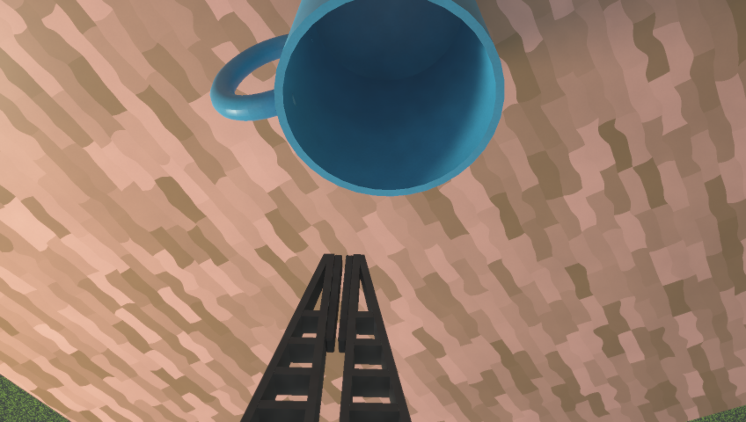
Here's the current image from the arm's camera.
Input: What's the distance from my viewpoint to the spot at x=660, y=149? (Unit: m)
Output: 0.333 metres
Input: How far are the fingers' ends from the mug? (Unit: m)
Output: 0.169 metres
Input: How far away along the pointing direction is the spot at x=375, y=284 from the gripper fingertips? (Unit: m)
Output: 0.178 metres
